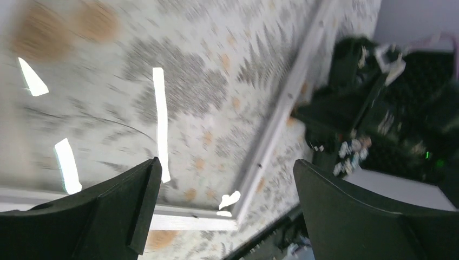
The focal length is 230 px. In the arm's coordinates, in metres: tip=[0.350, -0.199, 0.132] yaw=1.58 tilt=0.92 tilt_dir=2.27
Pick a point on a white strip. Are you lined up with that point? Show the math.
White strip: pixel (158, 72)
Spot straight below the gripper: (141, 122)
Offset right in the picture ≈ 0.021 m
Offset up in the picture ≈ 0.047 m
Picture right, in the arm's axes = (cos(yaw), sin(yaw)) = (cos(1.58), sin(1.58)) = (-0.009, 1.000)
Picture up, in the arm's axes = (-sin(yaw), cos(yaw)) = (-1.000, -0.009)
Move = offset right × picture right + offset up × picture up = 0.021 × (-0.009, 1.000) + 0.047 × (-1.000, -0.009) = (-0.047, 0.021) m
Goal = tip + move = (0.350, -0.199) + (-0.047, 0.021) = (0.303, -0.178) m
Distance to move = √((-0.047)² + 0.021²) = 0.051 m
Lined up (within 0.02 m)? 0.051 ≥ 0.02, so no
